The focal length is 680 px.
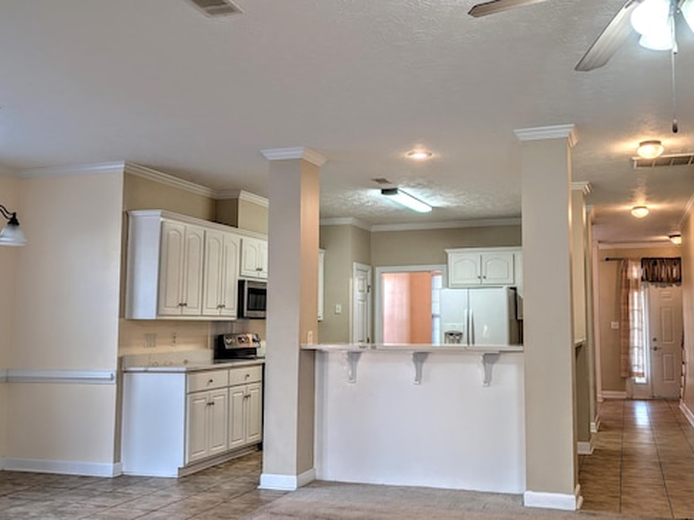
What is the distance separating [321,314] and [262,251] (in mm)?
1918

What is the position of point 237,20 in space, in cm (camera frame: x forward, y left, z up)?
(306, 49, 107)

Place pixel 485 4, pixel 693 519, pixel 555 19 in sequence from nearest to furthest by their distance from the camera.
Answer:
pixel 485 4
pixel 555 19
pixel 693 519

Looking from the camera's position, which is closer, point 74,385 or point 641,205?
point 74,385

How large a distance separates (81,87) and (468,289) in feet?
17.6

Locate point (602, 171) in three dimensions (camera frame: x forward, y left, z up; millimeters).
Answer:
(5837, -2238, 776)

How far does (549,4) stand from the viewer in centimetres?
281

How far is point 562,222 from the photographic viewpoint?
4.52 m

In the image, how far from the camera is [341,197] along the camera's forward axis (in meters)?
7.28

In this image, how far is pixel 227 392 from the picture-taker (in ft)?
20.1

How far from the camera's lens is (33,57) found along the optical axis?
356 cm

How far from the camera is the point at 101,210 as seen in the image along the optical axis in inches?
233

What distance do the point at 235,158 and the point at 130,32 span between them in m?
2.40

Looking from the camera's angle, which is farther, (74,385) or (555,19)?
(74,385)

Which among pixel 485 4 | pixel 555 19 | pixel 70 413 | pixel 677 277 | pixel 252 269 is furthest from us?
pixel 677 277

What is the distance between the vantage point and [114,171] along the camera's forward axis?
5.85 metres

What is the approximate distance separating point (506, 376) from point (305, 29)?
2.88 metres

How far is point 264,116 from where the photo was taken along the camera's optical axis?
14.6 feet

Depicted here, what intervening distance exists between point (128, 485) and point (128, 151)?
102 inches

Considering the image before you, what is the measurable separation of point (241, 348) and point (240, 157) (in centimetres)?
222

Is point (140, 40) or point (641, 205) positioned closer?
point (140, 40)

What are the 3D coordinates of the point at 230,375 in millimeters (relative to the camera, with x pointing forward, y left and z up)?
(6177, 1048, -1039)

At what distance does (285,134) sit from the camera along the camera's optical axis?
4.86 metres
